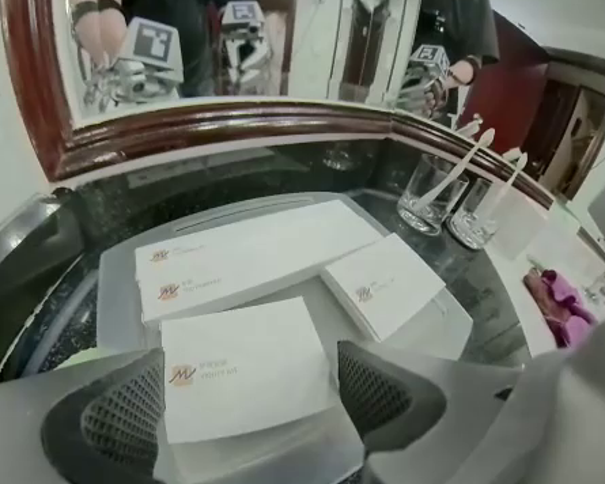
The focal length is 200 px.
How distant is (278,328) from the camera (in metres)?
0.116

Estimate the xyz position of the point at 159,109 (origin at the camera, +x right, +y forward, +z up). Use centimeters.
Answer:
(-9.7, 10.9, 9.8)

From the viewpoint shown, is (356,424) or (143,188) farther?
(143,188)

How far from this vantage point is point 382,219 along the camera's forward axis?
31.4 centimetres

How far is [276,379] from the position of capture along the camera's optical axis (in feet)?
0.316

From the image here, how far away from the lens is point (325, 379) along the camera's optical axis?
0.102m

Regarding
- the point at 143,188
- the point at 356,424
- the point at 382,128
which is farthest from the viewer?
the point at 382,128

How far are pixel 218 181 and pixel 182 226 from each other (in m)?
0.055

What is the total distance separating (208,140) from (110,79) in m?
0.086

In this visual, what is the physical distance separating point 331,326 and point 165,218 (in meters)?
0.169

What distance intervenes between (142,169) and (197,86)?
78mm

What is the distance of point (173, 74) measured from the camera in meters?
0.102

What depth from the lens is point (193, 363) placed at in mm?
88

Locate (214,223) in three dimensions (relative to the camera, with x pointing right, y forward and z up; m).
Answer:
(-0.075, 0.165, 0.016)

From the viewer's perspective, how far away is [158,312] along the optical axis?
97 millimetres

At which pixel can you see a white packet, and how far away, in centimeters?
(237, 369), 9.3 centimeters

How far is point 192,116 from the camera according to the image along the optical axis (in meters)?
0.126

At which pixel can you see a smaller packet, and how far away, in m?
(384, 287), 0.151 m

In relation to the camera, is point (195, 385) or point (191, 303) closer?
point (195, 385)
